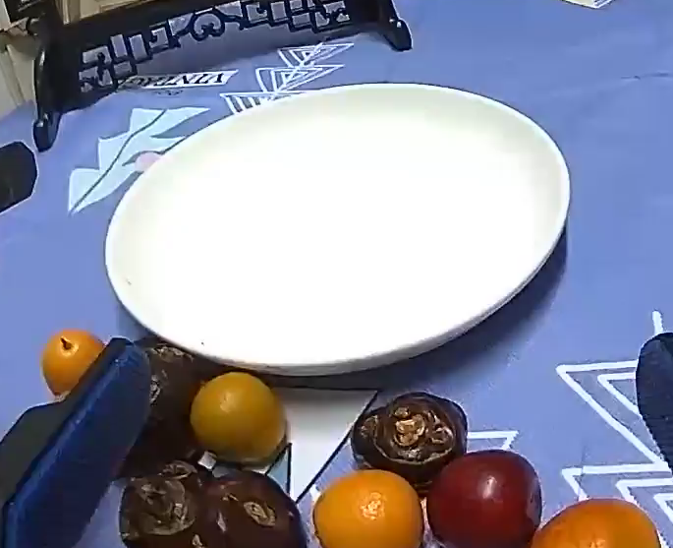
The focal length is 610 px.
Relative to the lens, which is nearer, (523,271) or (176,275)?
(523,271)

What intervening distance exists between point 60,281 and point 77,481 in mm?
304

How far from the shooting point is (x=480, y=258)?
299 millimetres

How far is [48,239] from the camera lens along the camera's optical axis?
1.313 ft

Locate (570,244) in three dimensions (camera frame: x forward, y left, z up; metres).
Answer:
(0.302, -0.122, 0.013)

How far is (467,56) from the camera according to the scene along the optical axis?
523 millimetres

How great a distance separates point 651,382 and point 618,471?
4.72 inches

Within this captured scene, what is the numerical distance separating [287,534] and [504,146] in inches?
10.12

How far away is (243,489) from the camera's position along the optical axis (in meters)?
0.199

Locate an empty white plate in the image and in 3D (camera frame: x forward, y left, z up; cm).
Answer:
(340,225), at (34.3, -0.2, 2.7)

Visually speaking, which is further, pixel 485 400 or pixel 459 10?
pixel 459 10

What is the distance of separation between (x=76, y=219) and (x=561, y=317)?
33.6cm

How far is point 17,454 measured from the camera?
8.0 centimetres

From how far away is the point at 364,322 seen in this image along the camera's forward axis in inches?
11.16

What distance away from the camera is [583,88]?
42.8 cm

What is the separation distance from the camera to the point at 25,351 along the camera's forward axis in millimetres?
314

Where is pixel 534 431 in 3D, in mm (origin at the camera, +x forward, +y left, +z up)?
(227, -77, -65)

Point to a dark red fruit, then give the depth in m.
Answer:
[484,506], 0.175 m

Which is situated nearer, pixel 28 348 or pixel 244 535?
pixel 244 535
